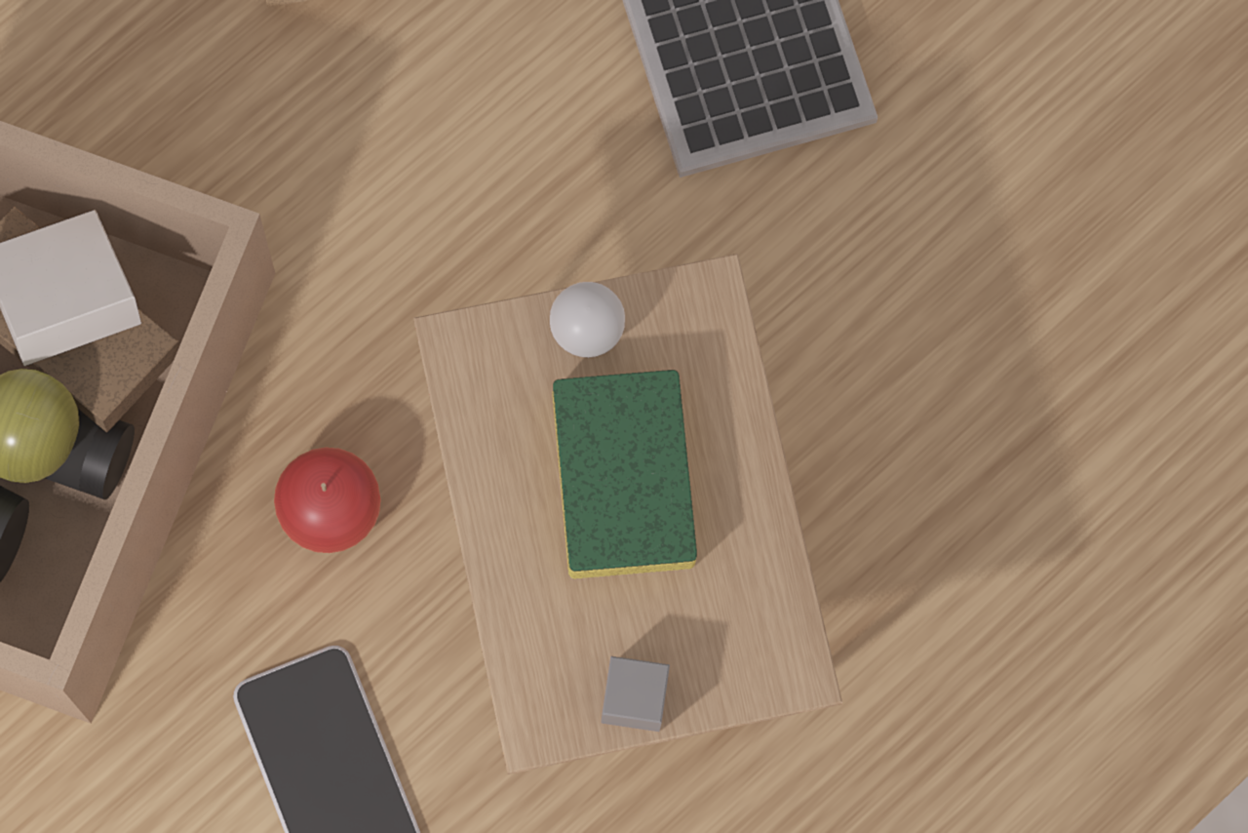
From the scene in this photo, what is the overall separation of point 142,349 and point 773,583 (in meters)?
0.406

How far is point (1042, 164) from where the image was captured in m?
2.026

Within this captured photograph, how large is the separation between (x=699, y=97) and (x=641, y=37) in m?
0.054

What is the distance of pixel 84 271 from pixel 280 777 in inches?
12.63

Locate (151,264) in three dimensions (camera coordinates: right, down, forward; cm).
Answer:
(-29.3, -9.4, 199.0)

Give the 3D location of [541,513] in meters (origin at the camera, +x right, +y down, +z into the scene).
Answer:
(-0.047, 0.055, 1.816)

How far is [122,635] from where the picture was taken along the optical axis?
1.921 m

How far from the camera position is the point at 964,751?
1.933m

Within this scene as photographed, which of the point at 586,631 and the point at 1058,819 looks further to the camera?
the point at 1058,819

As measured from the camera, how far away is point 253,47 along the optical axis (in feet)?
6.662

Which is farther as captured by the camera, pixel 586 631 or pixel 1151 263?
pixel 1151 263

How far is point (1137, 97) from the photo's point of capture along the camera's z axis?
2039 millimetres

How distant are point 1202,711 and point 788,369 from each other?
0.327 m

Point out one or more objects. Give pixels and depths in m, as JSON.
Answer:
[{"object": "block", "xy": [635, 694], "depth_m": 1.759}, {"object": "box", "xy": [63, 288], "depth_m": 1.880}]

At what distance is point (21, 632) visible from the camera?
193.1cm

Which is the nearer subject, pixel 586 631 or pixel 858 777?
pixel 586 631

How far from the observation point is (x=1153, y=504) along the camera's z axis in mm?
1974

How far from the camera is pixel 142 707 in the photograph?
6.316ft
